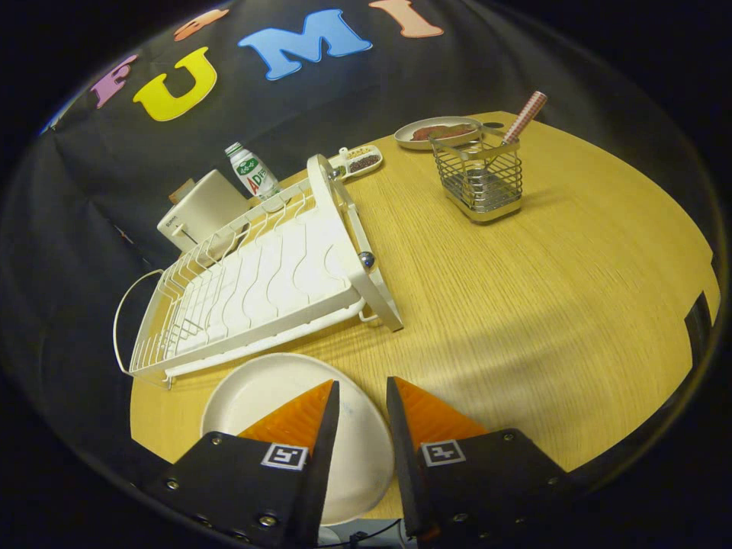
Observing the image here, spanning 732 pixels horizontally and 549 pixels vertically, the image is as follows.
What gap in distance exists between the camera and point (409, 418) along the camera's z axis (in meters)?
0.091

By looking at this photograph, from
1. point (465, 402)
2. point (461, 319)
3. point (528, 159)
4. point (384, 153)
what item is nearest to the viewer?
point (465, 402)

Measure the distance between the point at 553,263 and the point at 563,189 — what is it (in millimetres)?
148

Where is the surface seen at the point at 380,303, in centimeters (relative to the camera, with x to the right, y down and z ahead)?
(0.9, 2.0, 15.1)

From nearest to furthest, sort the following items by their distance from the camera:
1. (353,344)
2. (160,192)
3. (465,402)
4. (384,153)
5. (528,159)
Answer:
(465,402)
(353,344)
(528,159)
(384,153)
(160,192)

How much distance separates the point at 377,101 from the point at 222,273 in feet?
2.305

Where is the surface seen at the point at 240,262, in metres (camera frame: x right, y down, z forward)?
(-0.211, -0.025, 0.384)

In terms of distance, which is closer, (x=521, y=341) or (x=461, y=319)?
(x=521, y=341)

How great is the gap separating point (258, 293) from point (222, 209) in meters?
0.263

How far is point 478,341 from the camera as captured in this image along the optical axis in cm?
16.1

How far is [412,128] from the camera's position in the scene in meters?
0.503

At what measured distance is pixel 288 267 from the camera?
0.314 metres

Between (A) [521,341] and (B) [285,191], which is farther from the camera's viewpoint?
(B) [285,191]

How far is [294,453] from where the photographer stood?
5.9cm

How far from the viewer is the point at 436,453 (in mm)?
58

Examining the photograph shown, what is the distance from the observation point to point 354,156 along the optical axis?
1.716 ft

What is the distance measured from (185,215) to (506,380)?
0.510 meters

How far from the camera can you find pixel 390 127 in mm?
660

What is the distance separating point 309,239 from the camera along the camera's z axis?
1.118 ft

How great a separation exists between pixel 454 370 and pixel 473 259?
0.387 ft

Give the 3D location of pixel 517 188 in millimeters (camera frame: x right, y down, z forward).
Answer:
(159, -105, 214)

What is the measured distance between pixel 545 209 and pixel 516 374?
20.7 cm

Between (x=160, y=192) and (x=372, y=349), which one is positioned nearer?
(x=372, y=349)
